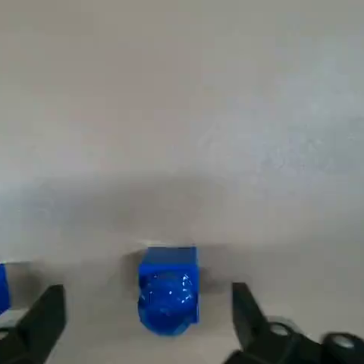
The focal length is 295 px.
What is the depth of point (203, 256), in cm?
18.5
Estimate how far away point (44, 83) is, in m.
0.188
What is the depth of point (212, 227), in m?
0.184
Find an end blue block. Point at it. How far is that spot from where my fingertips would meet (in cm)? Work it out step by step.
Where the fingertips would meet: pixel (150, 286), depth ≈ 15.6 cm
End blue block: pixel (168, 296), depth ≈ 14.1 cm
Forward = object depth - fingertip depth = 14.1 - 15.6 = -1.5 cm
Right of the fingertips ≈ 0.9 cm
Down from the fingertips ≈ 0.0 cm
Total distance = √(forward² + right² + down²) = √((-1.5)² + 0.9² + 0.0²) = 1.7 cm
